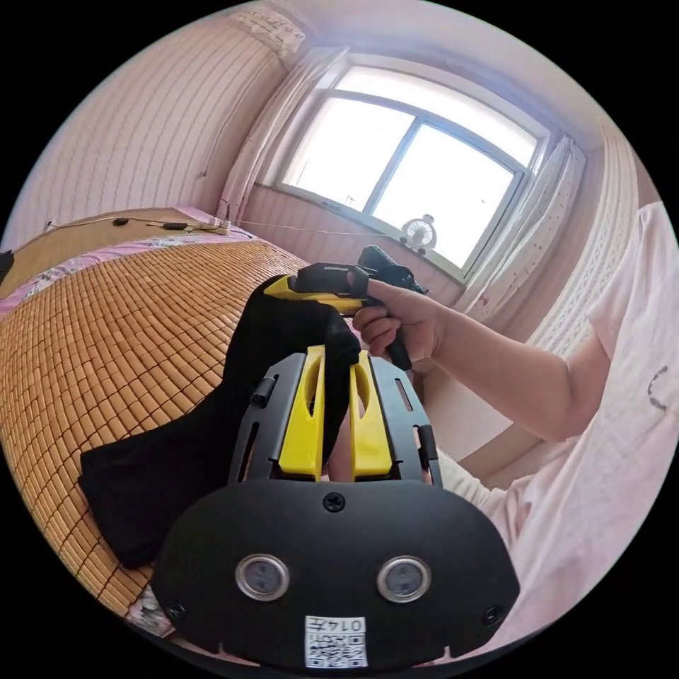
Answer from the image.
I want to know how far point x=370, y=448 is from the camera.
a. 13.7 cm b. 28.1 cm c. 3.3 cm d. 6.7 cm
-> d.
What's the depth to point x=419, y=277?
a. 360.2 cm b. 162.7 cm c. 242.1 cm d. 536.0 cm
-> b.
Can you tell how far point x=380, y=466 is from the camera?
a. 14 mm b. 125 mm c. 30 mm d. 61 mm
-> d.
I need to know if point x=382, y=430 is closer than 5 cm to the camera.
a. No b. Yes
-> a.
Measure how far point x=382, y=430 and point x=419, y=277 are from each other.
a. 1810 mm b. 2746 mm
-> a.
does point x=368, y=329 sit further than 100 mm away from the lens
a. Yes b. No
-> a.
